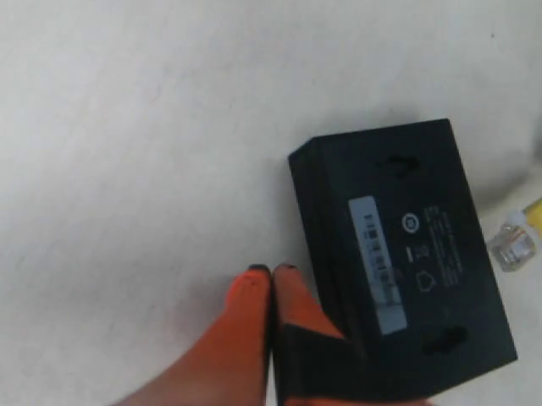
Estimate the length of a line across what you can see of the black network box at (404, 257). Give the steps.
Physical size ≈ 5.7 cm
Edge pixels: (317, 282), (482, 235)
Size in the image = √((482 − 317)² + (282 − 235)²) = 172 px
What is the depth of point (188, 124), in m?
0.142
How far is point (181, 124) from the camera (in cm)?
14.2
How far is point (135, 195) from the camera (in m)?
0.132
